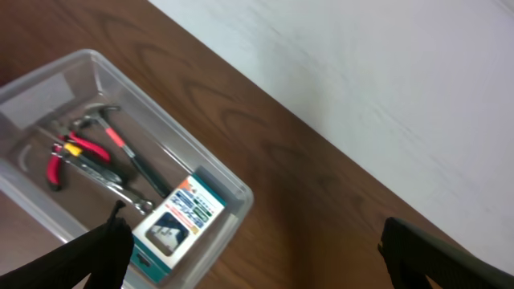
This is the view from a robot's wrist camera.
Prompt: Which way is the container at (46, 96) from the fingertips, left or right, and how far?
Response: 0.275 metres left

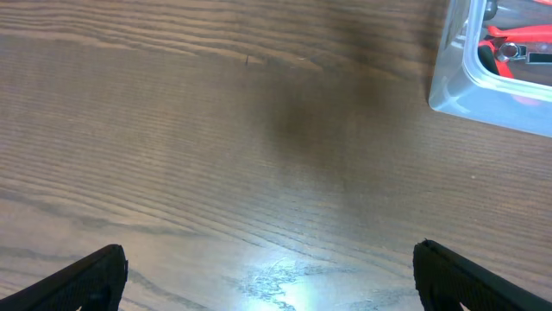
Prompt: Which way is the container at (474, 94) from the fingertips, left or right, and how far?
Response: 0.129 metres right

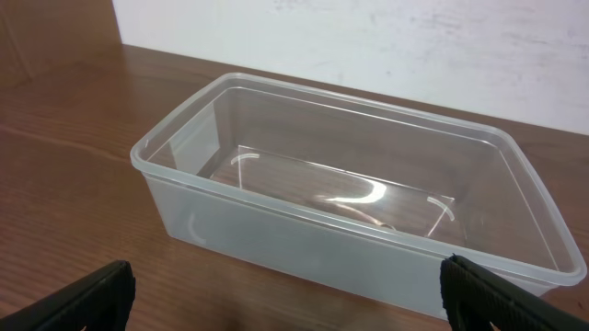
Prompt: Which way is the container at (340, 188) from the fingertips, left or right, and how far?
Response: 0.054 metres right

